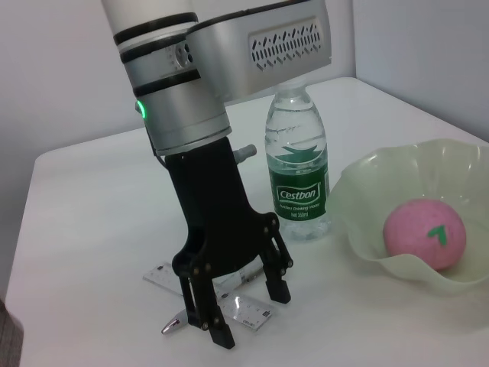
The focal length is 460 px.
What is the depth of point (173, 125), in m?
0.294
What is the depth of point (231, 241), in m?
0.326
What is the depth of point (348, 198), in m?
0.455
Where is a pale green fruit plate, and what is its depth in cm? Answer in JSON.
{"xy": [447, 171], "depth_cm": 49.2}
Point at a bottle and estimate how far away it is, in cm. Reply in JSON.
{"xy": [296, 147], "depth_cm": 42.6}
